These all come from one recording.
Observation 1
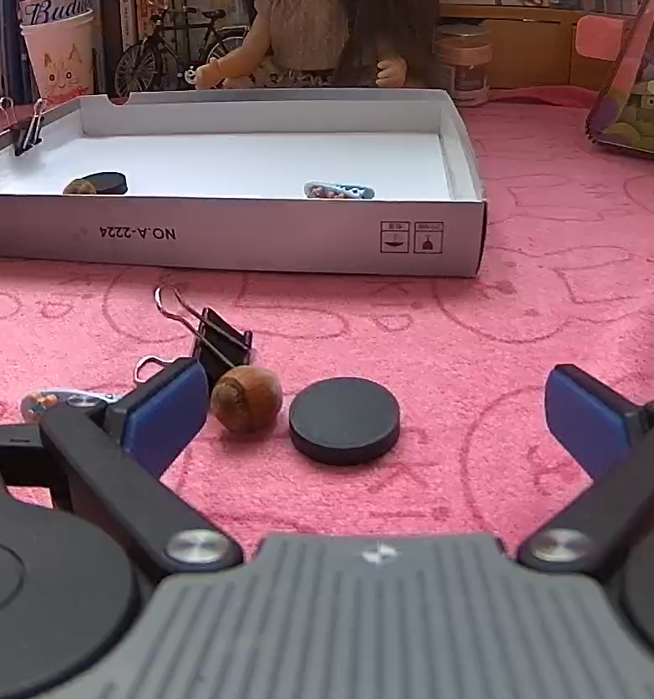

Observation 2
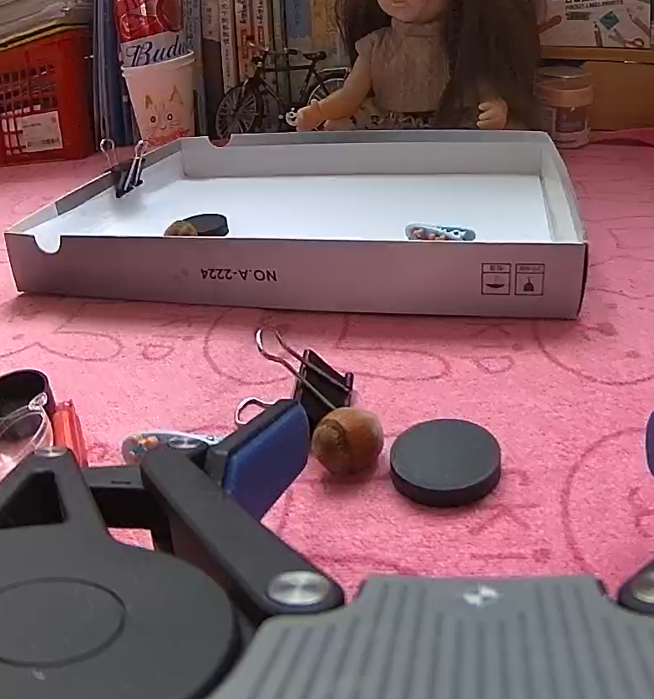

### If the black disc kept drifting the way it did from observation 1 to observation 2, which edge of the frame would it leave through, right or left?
right

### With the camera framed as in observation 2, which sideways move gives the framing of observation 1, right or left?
right

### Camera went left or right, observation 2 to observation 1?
right

